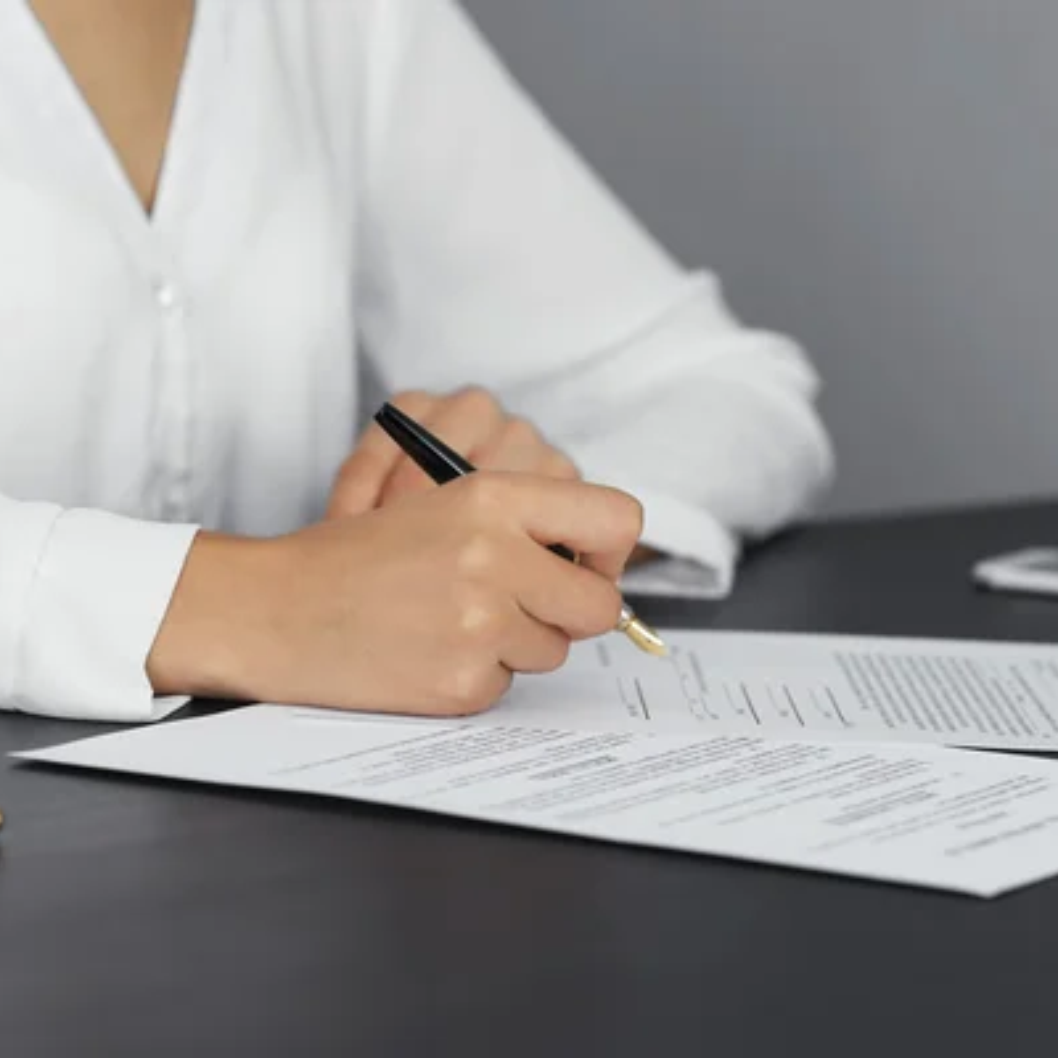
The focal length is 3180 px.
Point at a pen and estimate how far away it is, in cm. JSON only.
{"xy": [456, 469], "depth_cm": 96.8}
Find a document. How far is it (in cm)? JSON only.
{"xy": [702, 792], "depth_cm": 80.5}
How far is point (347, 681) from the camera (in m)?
0.897
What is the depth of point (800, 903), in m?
0.738
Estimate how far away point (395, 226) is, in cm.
133.8
